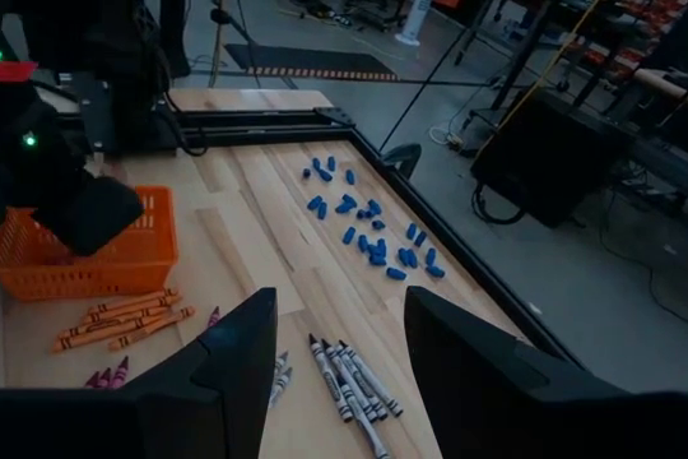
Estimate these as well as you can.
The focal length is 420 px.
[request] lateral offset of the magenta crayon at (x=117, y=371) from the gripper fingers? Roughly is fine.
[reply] 16 centimetres to the left.
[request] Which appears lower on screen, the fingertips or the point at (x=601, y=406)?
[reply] The point at (x=601, y=406) is lower in the frame.
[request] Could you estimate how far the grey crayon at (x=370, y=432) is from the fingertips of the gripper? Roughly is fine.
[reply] Looks like 30 centimetres.
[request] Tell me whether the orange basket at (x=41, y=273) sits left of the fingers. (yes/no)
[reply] yes
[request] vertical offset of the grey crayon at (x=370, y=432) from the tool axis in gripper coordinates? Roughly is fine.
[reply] The up/down move of the end effector in its own frame that lines it up with the grey crayon at (x=370, y=432) is 23 centimetres down.
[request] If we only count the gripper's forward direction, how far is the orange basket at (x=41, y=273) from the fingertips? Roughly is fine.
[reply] Still 22 centimetres.
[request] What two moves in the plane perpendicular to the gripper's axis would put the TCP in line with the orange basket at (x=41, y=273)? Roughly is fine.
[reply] Move the gripper 23 centimetres to the left and 10 centimetres down.
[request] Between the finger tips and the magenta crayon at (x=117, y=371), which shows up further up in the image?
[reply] The finger tips are further up in the image.
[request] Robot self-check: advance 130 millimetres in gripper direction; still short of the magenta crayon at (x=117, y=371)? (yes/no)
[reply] yes
